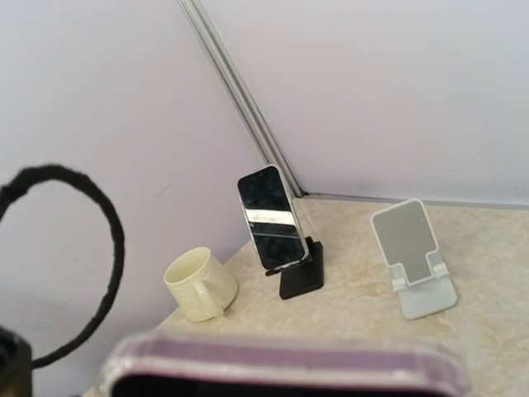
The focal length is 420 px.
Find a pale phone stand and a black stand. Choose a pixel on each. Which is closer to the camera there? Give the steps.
Pale phone stand: at (405, 235), depth ≈ 47.5 cm
Black stand: at (302, 279), depth ≈ 63.6 cm
Depths: 47.5 < 63.6
Closer: pale phone stand
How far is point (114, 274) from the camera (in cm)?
72.5
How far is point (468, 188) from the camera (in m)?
0.617
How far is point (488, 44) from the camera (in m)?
0.464
